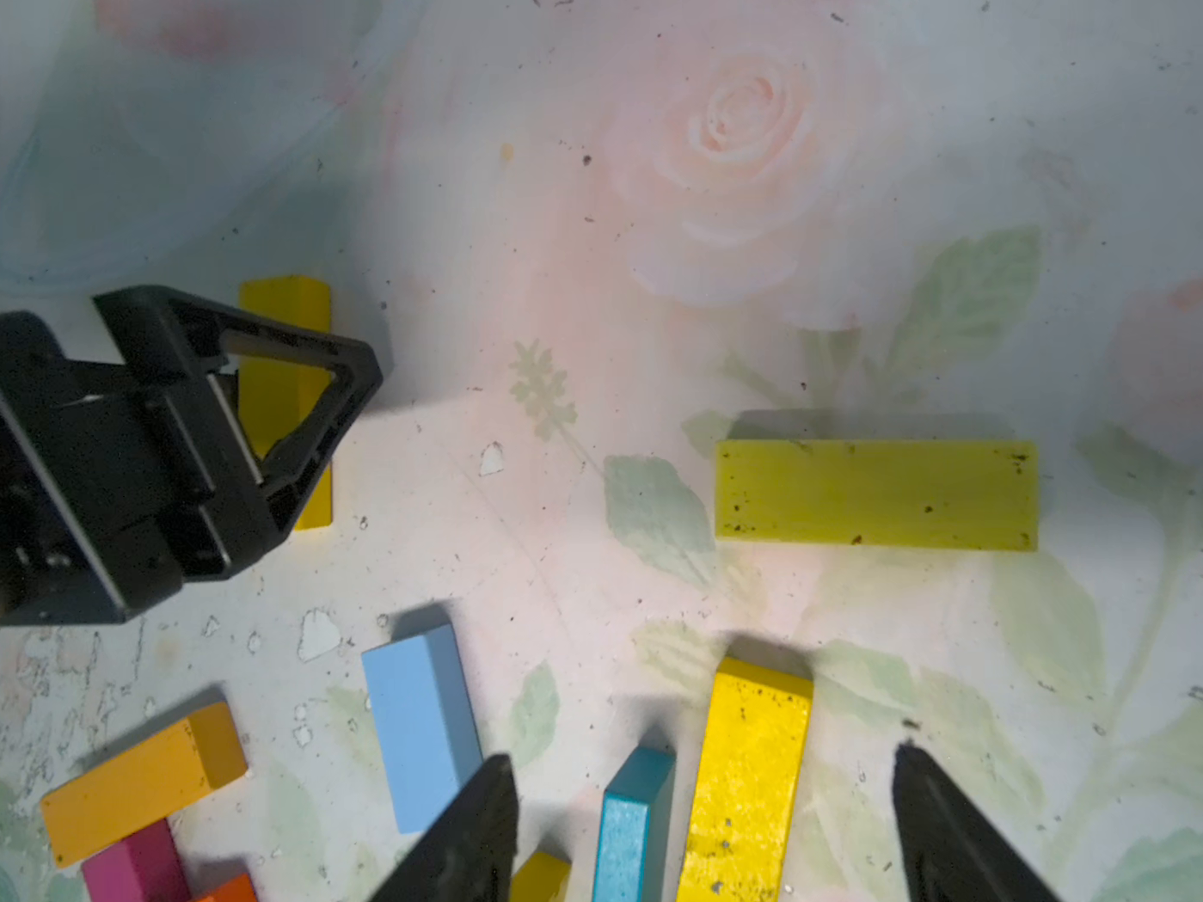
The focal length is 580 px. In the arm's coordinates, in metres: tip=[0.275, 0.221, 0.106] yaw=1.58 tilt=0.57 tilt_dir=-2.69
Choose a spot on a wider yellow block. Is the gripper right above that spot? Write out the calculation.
Wider yellow block: pixel (745, 785)
Going straight down, the gripper lands at: (766, 622)
Error right in the picture ≈ -0.004 m
Error up in the picture ≈ -0.043 m
Picture right, in the arm's axes = (cos(yaw), sin(yaw)) = (cos(1.58), sin(1.58)) = (-0.009, 1.000)
Picture up, in the arm's axes = (-sin(yaw), cos(yaw)) = (-1.000, -0.009)
Move = error right × picture right + error up × picture up = -0.004 × (-0.009, 1.000) + (-0.043) × (-1.000, -0.009) = (0.043, -0.004) m
Target = tip + move = (0.275, 0.221) + (0.043, -0.004) = (0.318, 0.217) m
Distance to move = √(0.043² + (-0.004)²) = 0.043 m
Lined up (within 0.02 m)? 0.043 ≥ 0.02, so no
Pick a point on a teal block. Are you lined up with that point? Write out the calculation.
Teal block: pixel (630, 840)
Going straight down, the gripper lands at: (766, 622)
Error right in the picture ≈ -0.037 m
Error up in the picture ≈ -0.056 m
Picture right, in the arm's axes = (cos(yaw), sin(yaw)) = (cos(1.58), sin(1.58)) = (-0.009, 1.000)
Picture up, in the arm's axes = (-sin(yaw), cos(yaw)) = (-1.000, -0.009)
Move = error right × picture right + error up × picture up = -0.037 × (-0.009, 1.000) + (-0.056) × (-1.000, -0.009) = (0.056, -0.036) m
Target = tip + move = (0.275, 0.221) + (0.056, -0.036) = (0.331, 0.185) m
Distance to move = √(0.056² + (-0.036)²) = 0.067 m
Lined up (within 0.02 m)? 0.067 ≥ 0.02, so no
